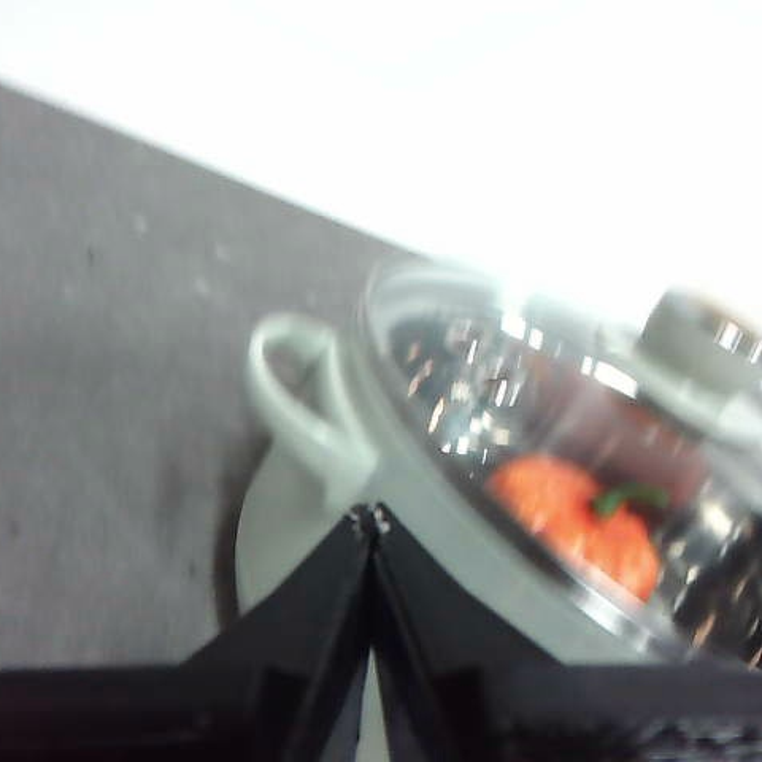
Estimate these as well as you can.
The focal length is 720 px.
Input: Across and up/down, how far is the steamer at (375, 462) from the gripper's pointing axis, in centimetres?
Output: right by 0.2 centimetres / down by 2.9 centimetres
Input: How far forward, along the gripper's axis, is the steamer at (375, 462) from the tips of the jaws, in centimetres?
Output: 8.3 centimetres
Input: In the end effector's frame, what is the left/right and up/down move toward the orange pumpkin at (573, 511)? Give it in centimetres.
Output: right by 8.8 centimetres / down by 8.9 centimetres
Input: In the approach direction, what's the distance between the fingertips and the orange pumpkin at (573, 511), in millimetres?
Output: 155 millimetres
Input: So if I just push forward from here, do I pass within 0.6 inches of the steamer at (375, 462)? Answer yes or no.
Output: no
